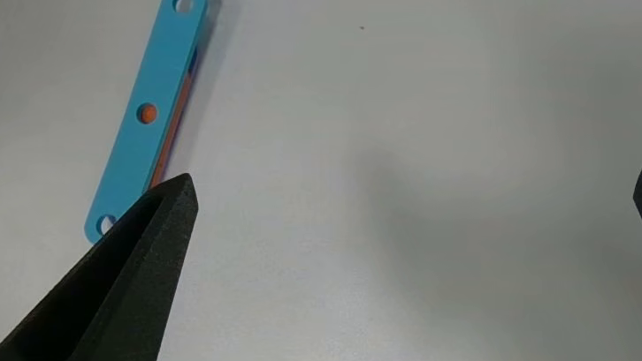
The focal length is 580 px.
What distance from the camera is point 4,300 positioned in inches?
10.45

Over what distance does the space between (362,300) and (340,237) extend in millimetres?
27

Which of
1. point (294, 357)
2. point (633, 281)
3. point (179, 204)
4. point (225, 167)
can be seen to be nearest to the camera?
point (179, 204)

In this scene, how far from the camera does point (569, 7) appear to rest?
0.755 ft

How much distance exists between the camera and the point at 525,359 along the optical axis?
21.2cm

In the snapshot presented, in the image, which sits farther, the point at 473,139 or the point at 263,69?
the point at 263,69

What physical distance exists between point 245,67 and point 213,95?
1.9 centimetres

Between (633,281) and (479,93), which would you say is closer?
(633,281)

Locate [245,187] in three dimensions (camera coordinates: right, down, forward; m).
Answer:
(-0.031, 0.003, 0.249)

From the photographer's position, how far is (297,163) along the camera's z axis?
24.5 centimetres

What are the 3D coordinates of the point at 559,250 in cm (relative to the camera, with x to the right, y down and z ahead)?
(9.3, 2.7, 21.6)

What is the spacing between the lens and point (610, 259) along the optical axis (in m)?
0.211

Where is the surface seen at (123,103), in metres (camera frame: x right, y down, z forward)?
(-0.087, -0.034, 0.268)

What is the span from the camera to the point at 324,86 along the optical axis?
24.8cm

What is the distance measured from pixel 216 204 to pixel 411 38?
4.27 inches

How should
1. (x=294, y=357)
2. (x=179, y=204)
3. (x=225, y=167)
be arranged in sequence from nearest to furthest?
(x=179, y=204) < (x=294, y=357) < (x=225, y=167)

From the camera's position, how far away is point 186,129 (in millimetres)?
259

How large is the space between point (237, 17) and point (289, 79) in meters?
0.038

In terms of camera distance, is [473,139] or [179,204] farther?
[473,139]

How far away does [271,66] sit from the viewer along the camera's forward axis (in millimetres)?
255

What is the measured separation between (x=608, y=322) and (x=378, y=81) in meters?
0.133

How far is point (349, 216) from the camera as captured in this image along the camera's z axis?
0.776ft

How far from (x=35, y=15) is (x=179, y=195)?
21.4cm
